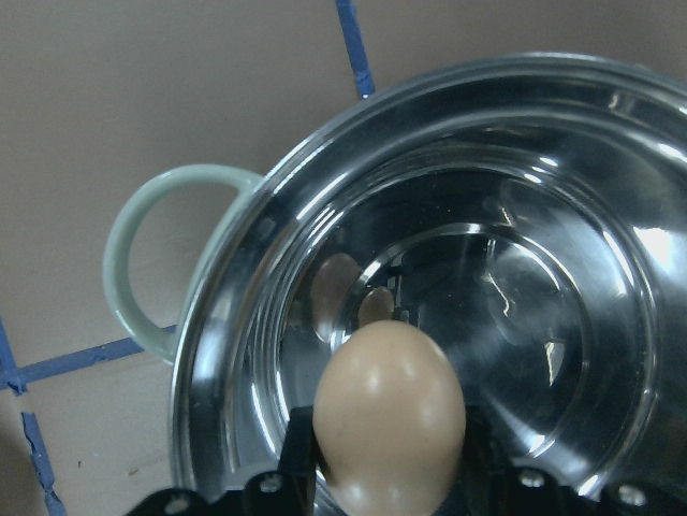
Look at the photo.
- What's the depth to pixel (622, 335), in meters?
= 0.249
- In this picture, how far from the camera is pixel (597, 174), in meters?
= 0.207
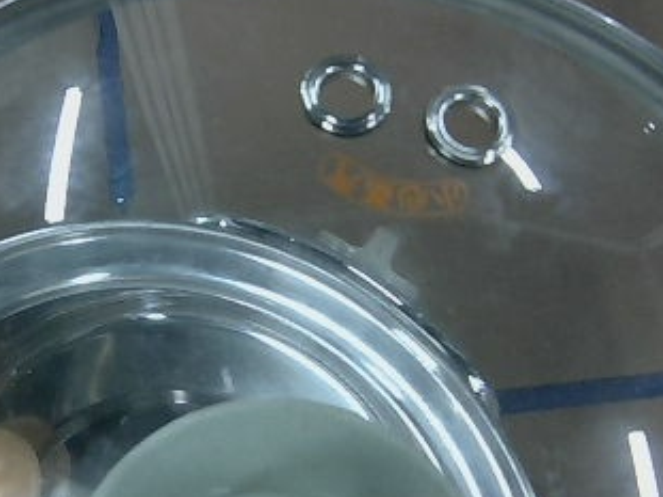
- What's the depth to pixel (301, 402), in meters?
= 0.169
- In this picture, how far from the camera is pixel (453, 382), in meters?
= 0.279
